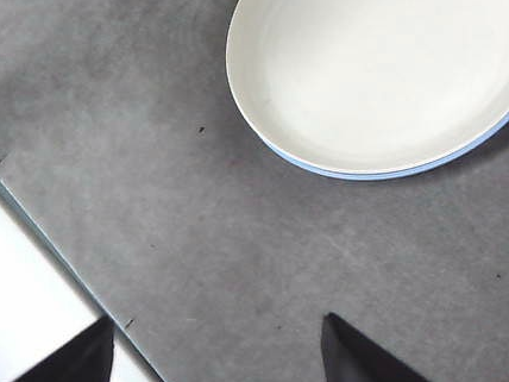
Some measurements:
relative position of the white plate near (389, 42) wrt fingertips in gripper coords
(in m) right: 0.119; up: 0.042; forward: 0.281
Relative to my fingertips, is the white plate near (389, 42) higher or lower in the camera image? higher
